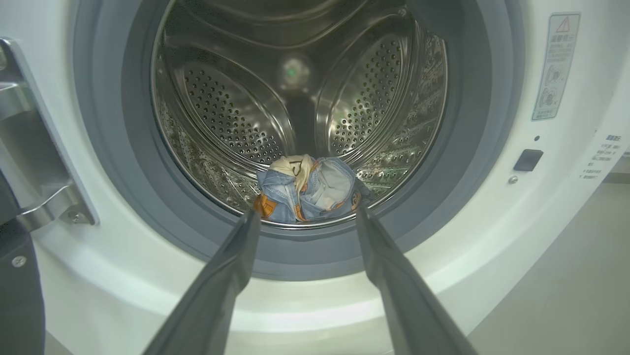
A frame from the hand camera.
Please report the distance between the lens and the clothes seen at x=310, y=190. approximately 0.354m
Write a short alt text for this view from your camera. A robot gripper reaches toward crumpled fabric inside an open front-loading washing machine.
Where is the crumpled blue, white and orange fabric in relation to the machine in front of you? The fabric is inside the machine's metal drum, at the bottom near the opening.
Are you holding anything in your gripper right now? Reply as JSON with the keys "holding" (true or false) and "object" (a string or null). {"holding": false, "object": null}
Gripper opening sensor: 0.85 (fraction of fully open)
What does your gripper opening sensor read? 0.85 of fully open
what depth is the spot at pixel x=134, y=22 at approximately 0.130m
